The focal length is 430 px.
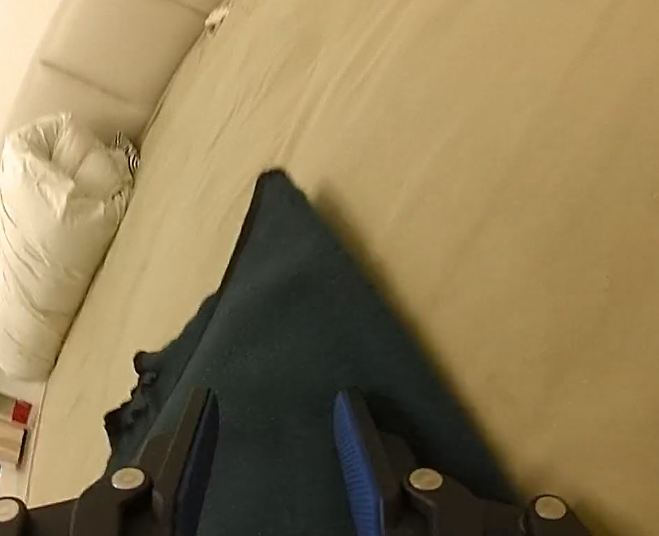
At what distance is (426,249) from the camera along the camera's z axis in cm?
16.5

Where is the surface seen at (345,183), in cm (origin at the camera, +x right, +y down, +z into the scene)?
(0.9, -4.6, 23.3)

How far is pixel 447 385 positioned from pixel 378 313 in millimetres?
38

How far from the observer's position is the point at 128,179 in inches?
50.94

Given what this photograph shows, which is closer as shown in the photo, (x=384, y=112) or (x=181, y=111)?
(x=384, y=112)

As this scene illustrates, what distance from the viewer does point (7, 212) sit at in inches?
39.65

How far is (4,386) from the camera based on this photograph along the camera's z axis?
1.841 m

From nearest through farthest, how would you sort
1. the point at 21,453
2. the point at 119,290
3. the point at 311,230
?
1. the point at 311,230
2. the point at 119,290
3. the point at 21,453

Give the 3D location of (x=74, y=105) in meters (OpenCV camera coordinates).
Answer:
(-1.005, -0.674, 1.421)

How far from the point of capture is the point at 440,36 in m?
0.211

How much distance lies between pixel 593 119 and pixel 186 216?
45.5 cm

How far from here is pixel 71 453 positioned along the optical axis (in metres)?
0.580

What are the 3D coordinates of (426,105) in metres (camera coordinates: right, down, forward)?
(0.050, -0.080, 0.200)

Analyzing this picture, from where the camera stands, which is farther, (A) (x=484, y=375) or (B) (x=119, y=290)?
(B) (x=119, y=290)

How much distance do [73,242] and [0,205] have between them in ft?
1.051

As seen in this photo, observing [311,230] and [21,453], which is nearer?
[311,230]

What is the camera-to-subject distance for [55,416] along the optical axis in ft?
2.962

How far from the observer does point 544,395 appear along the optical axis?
0.105 m

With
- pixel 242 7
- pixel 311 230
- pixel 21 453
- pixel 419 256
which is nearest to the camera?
pixel 419 256

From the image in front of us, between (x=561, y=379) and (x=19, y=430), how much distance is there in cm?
291.5

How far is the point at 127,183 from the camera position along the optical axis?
1.278 m

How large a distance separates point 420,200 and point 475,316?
63 mm
